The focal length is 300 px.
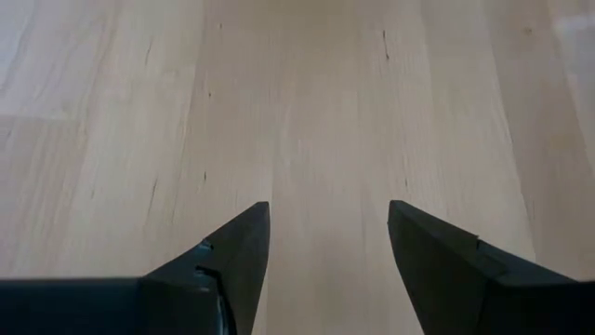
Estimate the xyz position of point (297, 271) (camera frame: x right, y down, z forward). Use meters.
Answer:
(0.000, 0.049, 0.144)

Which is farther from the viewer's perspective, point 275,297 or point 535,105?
point 535,105

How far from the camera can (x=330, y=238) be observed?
0.493ft

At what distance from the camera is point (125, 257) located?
0.137 m

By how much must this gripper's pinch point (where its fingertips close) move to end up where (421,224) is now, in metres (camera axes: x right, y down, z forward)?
(0.024, -0.003, -0.026)

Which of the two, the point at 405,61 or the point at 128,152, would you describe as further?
the point at 405,61

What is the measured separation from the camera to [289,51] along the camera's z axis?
181 mm

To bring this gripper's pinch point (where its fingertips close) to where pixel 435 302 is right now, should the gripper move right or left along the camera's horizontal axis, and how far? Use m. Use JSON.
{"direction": "right", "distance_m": 0.025}

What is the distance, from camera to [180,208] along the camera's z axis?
0.480 ft

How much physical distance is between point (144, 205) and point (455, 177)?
0.537 ft

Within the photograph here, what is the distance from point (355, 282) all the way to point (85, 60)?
7.26 inches

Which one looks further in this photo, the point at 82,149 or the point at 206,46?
the point at 206,46

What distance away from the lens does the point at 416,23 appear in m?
0.199

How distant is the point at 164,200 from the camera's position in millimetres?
147

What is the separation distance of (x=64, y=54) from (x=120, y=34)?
0.031 m

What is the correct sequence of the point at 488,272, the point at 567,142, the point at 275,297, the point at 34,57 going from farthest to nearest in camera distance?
the point at 567,142 > the point at 34,57 > the point at 275,297 > the point at 488,272

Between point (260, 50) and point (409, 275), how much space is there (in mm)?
146

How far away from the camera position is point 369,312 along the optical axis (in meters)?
0.142

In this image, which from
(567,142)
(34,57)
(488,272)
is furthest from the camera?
(567,142)

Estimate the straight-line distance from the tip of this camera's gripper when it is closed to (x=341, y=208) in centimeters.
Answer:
4.8

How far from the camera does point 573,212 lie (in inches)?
6.69

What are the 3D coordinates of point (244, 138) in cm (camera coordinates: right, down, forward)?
(-2.8, -1.5, 16.1)

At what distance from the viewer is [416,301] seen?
0.284 ft

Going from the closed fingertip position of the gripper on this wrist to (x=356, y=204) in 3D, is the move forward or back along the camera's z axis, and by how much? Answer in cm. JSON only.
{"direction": "forward", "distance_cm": 4.8}

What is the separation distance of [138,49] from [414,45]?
0.548 feet

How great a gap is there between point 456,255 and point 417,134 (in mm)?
119

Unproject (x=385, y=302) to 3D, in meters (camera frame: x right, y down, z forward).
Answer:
(0.042, 0.065, 0.144)
